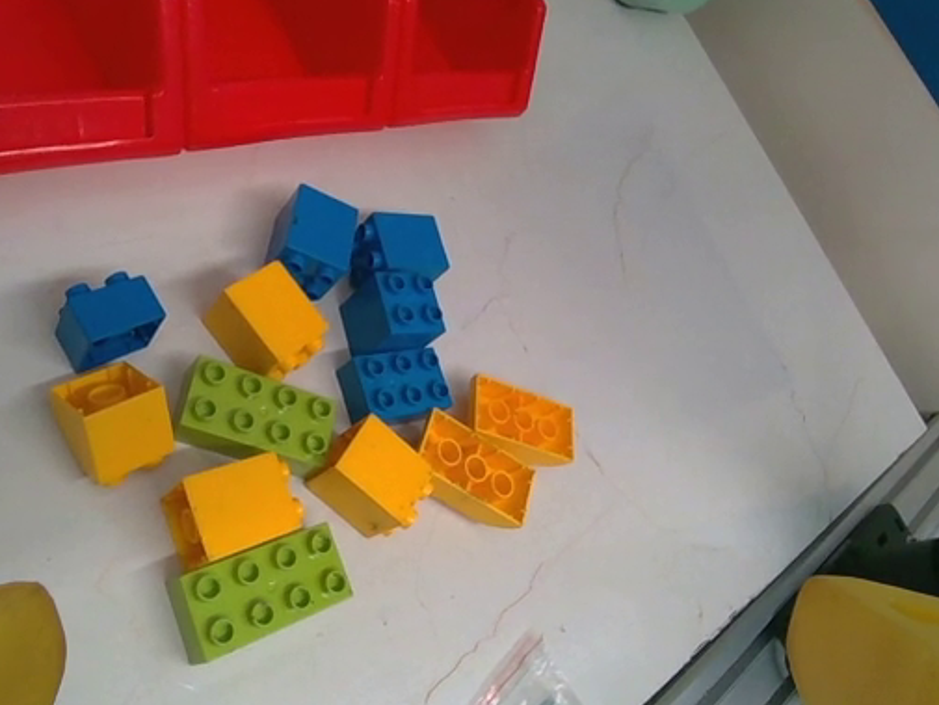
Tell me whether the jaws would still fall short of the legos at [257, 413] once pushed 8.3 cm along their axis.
yes
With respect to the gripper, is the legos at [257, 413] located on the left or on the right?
Left, as far as I can tell.
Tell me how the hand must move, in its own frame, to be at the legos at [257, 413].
You'd move 6.6 cm to the left, 8.3 cm down and 19.0 cm forward.
